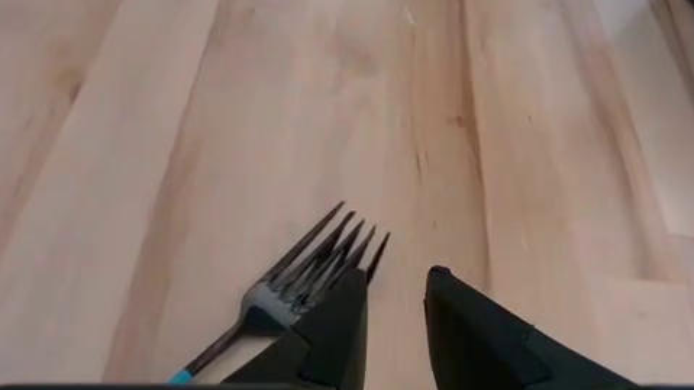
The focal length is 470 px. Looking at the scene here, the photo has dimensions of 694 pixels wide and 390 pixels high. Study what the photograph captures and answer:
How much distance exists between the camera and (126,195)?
0.19 meters

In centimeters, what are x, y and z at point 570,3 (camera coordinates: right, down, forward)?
(14.4, -12.4, 30.2)

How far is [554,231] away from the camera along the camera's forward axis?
20.9 centimetres

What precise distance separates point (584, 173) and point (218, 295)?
0.594 feet

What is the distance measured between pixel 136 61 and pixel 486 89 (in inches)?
6.86

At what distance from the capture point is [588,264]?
0.665 ft

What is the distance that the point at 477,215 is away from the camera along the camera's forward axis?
0.680 ft

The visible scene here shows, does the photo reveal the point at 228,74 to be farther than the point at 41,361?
Yes

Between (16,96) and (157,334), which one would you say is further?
(16,96)

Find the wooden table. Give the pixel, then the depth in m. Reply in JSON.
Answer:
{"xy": [113, 115], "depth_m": 0.205}

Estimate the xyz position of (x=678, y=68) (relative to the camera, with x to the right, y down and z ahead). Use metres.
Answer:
(0.205, -0.078, 0.285)

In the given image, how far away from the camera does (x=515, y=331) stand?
2.87 inches

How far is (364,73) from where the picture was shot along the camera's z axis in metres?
0.24

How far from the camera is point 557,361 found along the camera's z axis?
0.208 ft

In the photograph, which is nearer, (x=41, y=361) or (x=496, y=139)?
(x=41, y=361)

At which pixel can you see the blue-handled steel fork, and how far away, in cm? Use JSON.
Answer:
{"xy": [306, 279], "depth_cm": 17.7}

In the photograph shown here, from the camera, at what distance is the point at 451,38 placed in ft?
0.87

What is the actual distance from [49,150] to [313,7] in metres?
0.15

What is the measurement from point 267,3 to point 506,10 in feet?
0.47
